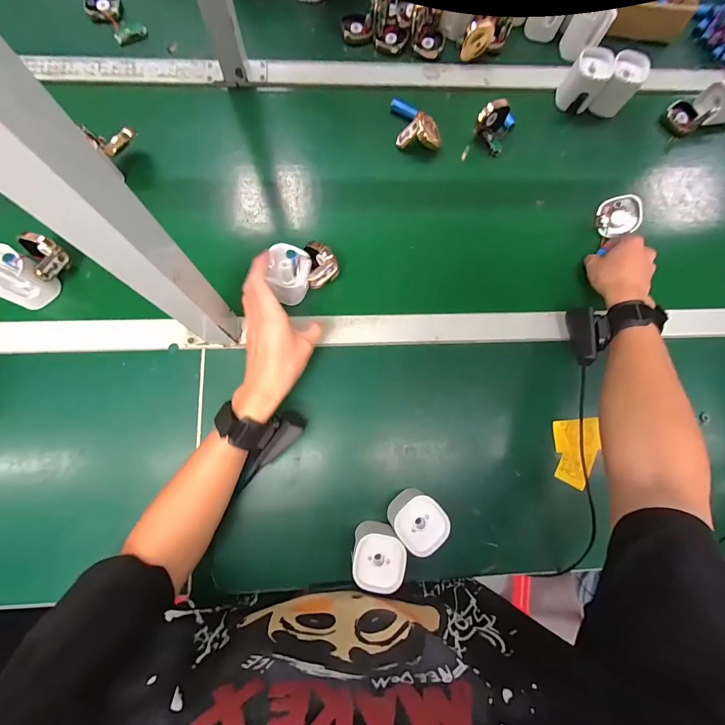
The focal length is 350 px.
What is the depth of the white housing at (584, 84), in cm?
57.7
